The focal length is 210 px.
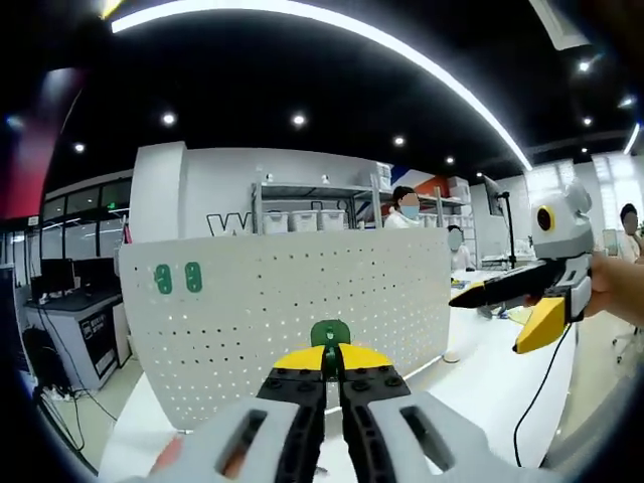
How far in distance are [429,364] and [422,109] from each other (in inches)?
128.10

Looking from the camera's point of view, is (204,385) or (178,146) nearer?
(204,385)

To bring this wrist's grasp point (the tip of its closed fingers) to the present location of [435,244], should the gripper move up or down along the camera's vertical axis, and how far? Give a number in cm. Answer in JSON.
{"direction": "up", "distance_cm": 5.6}

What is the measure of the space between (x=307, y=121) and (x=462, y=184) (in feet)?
12.881

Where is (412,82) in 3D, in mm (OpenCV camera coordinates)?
(1051, -2045, 1909)

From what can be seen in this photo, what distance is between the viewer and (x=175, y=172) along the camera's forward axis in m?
1.961

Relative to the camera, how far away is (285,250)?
0.326m

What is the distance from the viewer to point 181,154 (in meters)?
1.990

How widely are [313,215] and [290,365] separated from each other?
2336 mm

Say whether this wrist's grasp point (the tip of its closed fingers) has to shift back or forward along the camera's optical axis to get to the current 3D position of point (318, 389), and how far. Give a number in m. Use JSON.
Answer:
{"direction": "back", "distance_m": 0.061}

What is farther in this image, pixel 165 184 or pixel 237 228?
pixel 237 228

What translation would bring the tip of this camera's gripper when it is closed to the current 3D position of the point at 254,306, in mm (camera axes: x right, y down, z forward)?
(-110, 41, 177)

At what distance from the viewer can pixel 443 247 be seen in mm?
491

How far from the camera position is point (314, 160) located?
10.079 ft

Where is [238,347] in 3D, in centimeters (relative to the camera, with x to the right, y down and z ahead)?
(-14.0, 16.0, 28.7)

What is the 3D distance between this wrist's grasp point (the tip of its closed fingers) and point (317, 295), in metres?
0.224

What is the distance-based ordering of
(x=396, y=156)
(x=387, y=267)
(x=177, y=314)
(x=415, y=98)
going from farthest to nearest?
(x=396, y=156) → (x=415, y=98) → (x=387, y=267) → (x=177, y=314)

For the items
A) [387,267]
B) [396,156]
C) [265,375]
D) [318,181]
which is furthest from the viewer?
[396,156]

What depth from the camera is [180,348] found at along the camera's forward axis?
0.246m

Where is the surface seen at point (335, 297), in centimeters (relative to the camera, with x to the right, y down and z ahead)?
(1.3, 8.8, 35.8)

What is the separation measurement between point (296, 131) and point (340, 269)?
3041mm

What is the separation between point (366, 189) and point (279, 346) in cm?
264.4

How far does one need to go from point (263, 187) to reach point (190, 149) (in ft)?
4.638

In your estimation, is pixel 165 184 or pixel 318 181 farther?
pixel 318 181

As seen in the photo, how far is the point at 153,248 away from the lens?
23.8 cm

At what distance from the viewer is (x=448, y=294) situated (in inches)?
19.62

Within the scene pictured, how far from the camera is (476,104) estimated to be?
155.6cm
